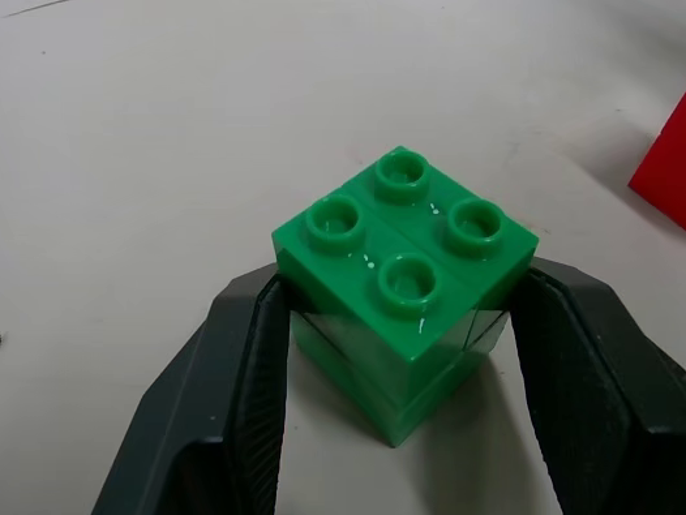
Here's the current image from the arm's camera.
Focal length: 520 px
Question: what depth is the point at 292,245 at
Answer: The depth of the point at 292,245 is 0.086m.

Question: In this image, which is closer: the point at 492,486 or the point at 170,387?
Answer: Checking the point at 492,486 against the point at 170,387, the one with less depth is the point at 170,387.

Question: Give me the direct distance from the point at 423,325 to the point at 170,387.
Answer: The point at 423,325 and the point at 170,387 sit about 0.036m from each other.

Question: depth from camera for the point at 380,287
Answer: The depth of the point at 380,287 is 0.077m.

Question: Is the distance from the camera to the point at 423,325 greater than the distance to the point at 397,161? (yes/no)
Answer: No

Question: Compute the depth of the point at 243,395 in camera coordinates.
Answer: The point at 243,395 lies at roughly 0.065m from the camera.

